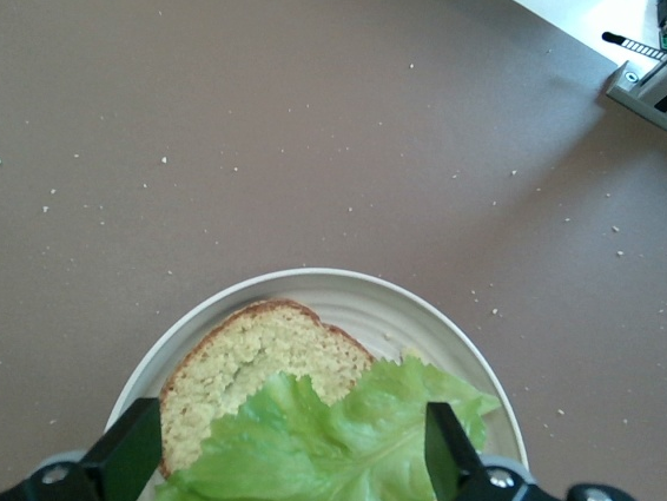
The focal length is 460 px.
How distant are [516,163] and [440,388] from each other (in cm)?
19.4

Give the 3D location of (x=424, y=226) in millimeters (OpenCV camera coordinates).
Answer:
(60, -15, 300)

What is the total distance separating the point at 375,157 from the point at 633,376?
0.705 ft

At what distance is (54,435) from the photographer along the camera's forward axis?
21.4 cm

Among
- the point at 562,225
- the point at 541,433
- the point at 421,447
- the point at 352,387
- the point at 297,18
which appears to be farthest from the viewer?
the point at 297,18

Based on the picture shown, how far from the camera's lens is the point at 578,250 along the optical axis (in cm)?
31.5

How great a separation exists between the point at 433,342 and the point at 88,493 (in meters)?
0.195

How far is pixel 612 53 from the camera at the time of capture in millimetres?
412

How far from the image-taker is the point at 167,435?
202 millimetres

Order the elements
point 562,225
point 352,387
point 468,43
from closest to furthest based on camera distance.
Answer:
point 352,387 < point 562,225 < point 468,43

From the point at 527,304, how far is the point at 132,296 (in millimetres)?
237

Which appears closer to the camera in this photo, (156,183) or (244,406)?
(244,406)

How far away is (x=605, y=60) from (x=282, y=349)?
1.275 ft

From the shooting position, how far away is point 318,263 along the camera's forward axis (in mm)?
276

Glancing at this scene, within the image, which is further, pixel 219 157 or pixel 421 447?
pixel 219 157

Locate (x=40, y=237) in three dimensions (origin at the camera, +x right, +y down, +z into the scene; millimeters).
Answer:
(-164, -7, 251)

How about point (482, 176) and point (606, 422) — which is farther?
point (482, 176)

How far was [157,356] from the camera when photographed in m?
0.213

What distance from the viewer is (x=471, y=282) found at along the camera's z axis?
29.0cm

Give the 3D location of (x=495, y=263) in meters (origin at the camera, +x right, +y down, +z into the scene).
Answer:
(0.106, 0.008, 0.299)

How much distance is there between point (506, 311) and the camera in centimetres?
28.6

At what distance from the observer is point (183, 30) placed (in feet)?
1.083

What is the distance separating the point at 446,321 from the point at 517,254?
0.085m
